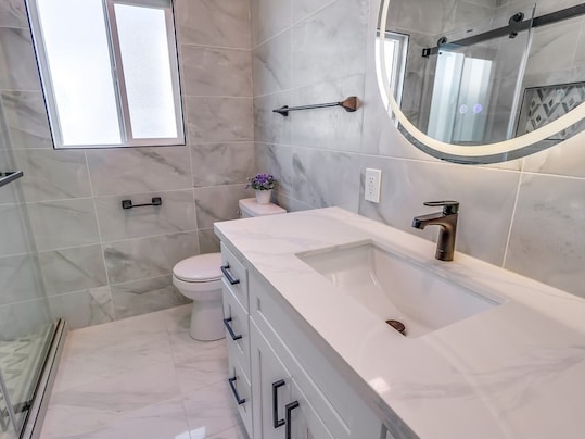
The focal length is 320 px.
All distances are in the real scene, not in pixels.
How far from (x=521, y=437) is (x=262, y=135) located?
197 cm

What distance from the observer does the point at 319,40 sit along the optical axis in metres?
1.42

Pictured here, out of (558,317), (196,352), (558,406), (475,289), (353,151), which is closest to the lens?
(558,406)

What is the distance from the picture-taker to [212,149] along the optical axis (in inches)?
83.0

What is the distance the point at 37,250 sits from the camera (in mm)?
1824

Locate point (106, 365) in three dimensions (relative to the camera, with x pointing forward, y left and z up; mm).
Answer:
(1714, 1016, -798)

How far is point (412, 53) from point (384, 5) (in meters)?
0.21

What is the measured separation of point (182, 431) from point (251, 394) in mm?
500

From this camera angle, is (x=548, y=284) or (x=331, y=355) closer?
(x=331, y=355)

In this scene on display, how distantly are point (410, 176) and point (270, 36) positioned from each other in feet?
4.24

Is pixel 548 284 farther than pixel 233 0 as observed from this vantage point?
No

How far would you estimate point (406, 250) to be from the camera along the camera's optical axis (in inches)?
37.5

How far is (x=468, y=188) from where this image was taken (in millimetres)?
877

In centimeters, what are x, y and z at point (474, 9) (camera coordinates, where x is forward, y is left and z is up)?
(84, -48, 55)

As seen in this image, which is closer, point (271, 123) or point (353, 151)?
point (353, 151)

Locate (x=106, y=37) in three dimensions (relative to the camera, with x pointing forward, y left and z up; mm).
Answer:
(1789, 1047, 1025)

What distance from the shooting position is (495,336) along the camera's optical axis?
560 mm

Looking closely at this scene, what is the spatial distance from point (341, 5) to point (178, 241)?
166cm

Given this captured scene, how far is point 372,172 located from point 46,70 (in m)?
1.79

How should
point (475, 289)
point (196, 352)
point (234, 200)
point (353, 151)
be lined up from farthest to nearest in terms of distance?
point (234, 200)
point (196, 352)
point (353, 151)
point (475, 289)

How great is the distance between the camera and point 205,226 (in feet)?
7.28

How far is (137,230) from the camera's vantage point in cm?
204

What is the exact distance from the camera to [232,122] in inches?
84.1
